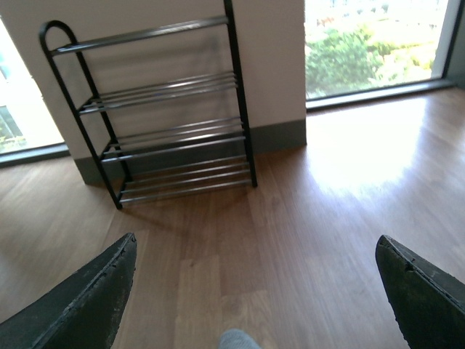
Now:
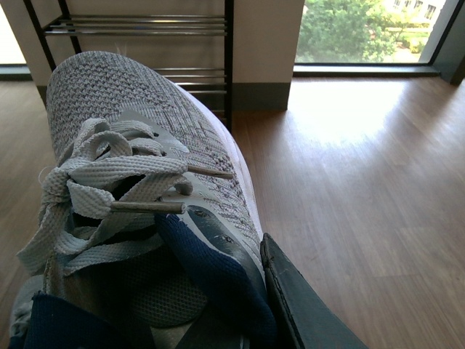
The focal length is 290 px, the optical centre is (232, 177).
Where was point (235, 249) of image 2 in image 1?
moved
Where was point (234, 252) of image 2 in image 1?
moved
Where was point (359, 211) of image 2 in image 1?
[401, 235]
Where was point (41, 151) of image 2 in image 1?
[81, 218]
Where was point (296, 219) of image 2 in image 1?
[336, 252]
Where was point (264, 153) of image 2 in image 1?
[291, 190]
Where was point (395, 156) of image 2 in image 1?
[428, 173]
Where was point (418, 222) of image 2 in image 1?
out of view
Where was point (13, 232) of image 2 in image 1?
hidden
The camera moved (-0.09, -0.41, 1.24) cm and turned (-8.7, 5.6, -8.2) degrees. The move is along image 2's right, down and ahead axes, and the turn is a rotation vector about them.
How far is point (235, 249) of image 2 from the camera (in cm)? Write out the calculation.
Same point in image 1: it moved, so can't triangulate
Depth ≈ 7.7 cm
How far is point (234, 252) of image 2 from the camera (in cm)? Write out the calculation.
Same point in image 1: it moved, so can't triangulate
Depth ≈ 7.5 cm
